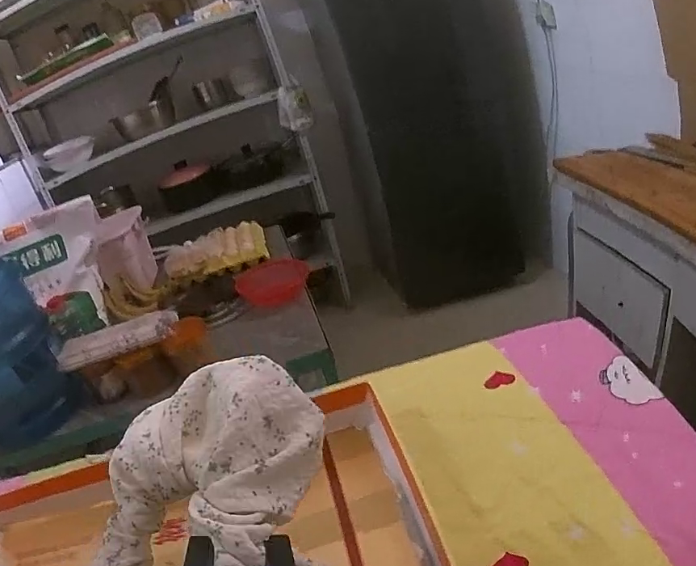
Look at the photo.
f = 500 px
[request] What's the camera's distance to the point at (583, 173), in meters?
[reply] 0.90m
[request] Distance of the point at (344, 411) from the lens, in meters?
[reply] 0.30m
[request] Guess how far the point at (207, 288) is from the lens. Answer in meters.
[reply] 1.30m
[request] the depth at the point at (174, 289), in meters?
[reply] 1.30m
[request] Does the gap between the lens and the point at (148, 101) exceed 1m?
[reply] yes
